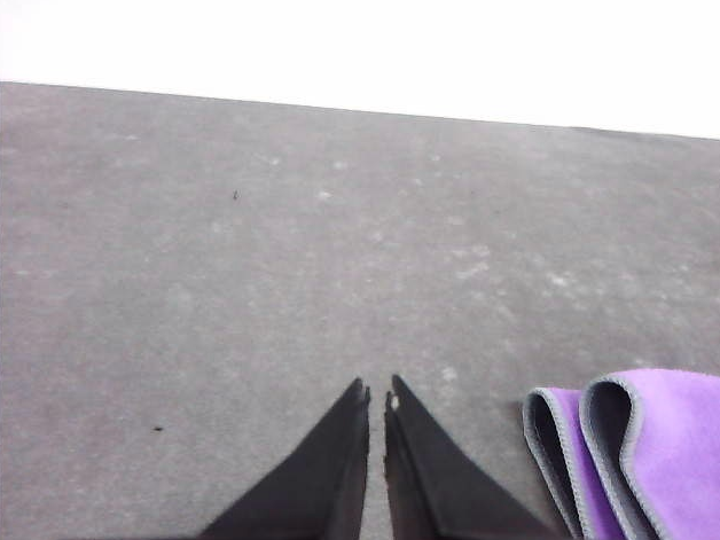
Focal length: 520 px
the point at column 56, row 237 observed depth: 376 mm
camera range to the point at column 445, row 331: 331 mm
farthest of the point at column 114, row 92 and the point at column 70, row 414: the point at column 114, row 92
